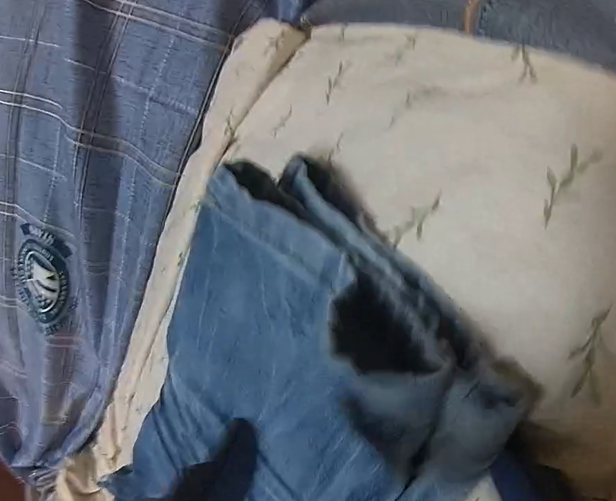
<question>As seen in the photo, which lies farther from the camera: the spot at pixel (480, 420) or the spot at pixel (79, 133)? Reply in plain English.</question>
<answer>Of the spot at pixel (480, 420) and the spot at pixel (79, 133), the more remote from the camera is the spot at pixel (79, 133).</answer>
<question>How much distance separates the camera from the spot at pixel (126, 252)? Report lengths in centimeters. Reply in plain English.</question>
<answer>The spot at pixel (126, 252) is at a depth of 49.4cm.</answer>
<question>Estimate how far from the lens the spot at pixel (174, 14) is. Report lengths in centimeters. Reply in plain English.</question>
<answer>The distance between the lens and the spot at pixel (174, 14) is 38.8cm.</answer>
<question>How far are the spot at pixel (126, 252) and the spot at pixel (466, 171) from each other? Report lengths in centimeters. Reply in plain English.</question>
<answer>The straight-line distance between the spot at pixel (126, 252) and the spot at pixel (466, 171) is 45.8cm.</answer>
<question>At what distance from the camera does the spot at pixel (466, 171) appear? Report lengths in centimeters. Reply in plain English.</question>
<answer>As far as I can tell, the spot at pixel (466, 171) is 13.0cm from the camera.</answer>
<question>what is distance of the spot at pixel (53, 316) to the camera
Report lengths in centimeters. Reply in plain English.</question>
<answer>Seen from the camera, the spot at pixel (53, 316) lies at a depth of 53.3cm.</answer>
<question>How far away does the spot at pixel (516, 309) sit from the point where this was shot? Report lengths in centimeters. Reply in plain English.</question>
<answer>The estimated depth of the spot at pixel (516, 309) from the camera is 10.6cm.</answer>
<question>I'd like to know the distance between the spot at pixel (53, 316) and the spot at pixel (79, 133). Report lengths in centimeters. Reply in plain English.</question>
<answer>The distance separating the spot at pixel (53, 316) and the spot at pixel (79, 133) is roughly 26.8cm.</answer>
